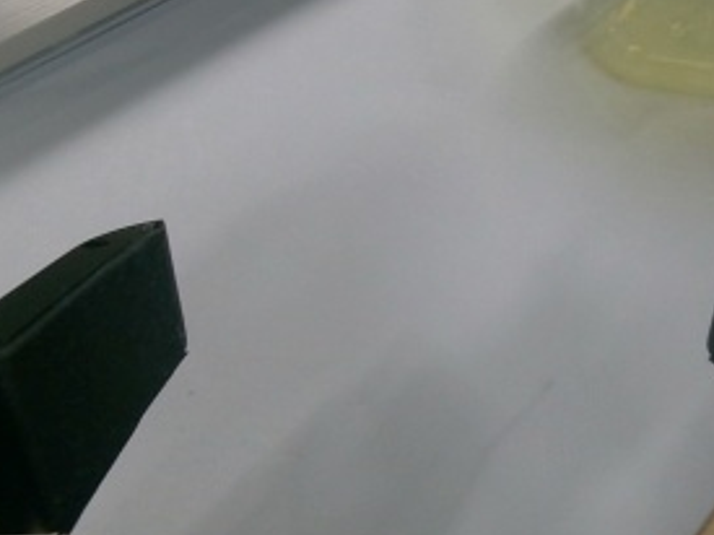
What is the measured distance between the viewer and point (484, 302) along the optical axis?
0.153 meters

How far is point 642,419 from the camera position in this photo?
13.3 centimetres

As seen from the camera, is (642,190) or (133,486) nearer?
(133,486)

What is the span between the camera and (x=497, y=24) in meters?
0.209

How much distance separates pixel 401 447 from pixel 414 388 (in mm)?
15

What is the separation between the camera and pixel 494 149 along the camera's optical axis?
18.0cm

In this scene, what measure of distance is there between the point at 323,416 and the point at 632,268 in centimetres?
9.5

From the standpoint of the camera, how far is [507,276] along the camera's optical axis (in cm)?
15.6

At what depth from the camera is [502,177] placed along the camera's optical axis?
0.569ft

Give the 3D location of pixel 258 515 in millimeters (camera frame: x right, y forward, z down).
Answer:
(-22, 132, 57)

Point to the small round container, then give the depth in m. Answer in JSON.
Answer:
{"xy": [686, 27], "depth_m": 0.200}

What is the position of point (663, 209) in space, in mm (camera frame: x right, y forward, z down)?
(93, 163, -18)

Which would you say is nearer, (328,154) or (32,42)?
(328,154)

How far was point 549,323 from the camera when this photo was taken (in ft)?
0.487

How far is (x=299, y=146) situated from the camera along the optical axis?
0.187 metres

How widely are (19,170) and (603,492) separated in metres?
0.197

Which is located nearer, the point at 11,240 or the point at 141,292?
the point at 141,292

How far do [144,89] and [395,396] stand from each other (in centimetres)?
14.2
